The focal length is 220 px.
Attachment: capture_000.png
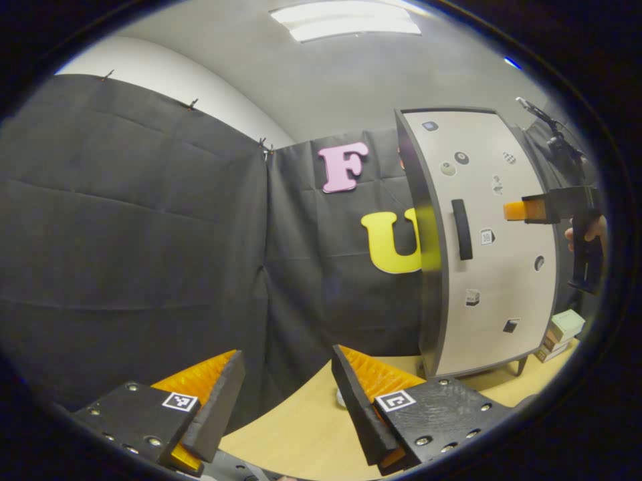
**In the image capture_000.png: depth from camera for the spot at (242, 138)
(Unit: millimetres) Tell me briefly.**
Roughly 1198 millimeters.

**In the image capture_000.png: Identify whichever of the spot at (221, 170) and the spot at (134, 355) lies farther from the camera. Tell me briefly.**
That would be the spot at (221, 170).

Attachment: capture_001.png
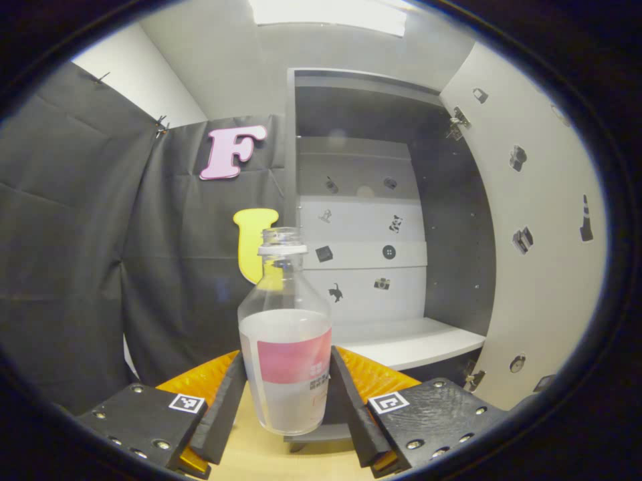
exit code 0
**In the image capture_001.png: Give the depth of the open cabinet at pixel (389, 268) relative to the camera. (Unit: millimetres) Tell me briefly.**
That's 564 millimeters.

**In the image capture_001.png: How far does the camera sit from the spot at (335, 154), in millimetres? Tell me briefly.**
Maybe 634 millimeters.

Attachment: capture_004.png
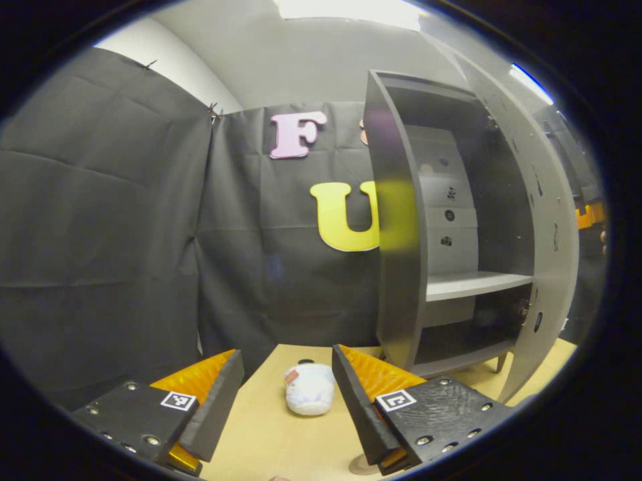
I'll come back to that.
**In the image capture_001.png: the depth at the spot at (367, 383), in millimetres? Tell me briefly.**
About 87 millimeters from the camera.

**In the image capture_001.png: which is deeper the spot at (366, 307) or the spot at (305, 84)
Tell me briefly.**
The spot at (366, 307).

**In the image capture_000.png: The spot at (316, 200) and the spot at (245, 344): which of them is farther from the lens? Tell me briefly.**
The spot at (316, 200) is deeper.

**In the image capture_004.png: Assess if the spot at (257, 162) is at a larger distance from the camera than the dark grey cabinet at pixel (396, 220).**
Yes

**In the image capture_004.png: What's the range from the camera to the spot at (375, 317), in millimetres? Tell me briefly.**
About 804 millimeters.

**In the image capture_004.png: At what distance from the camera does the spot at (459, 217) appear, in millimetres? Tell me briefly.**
Looks like 642 millimeters.

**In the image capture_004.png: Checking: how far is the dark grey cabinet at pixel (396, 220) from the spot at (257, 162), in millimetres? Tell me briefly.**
approx 726 millimeters

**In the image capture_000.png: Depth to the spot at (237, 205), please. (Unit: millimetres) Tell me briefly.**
Its depth is about 1048 millimeters.

